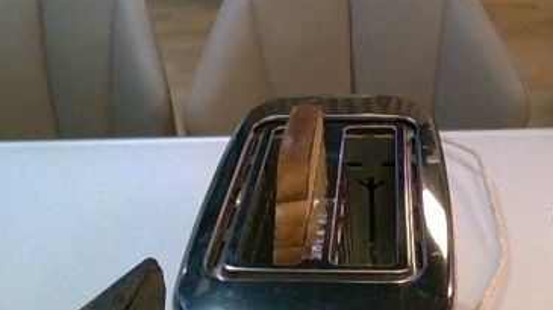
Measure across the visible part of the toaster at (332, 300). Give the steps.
Physical size ≈ 14.3 cm
Opposite edges: (174, 300), (455, 300)
Size in pixels = 455 - 174 = 281 px
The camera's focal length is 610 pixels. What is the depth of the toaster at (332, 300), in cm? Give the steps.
Depth = focal length · physical size / size in pixels = 610 · 14.3 / 281 = 31.0 cm
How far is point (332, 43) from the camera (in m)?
0.93
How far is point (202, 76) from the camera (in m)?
0.85
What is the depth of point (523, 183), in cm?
69.8
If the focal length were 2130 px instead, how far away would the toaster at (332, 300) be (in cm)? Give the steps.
Depth = focal length · physical size / size in pixels = 2130 · 14.3 / 281 = 108.4 cm
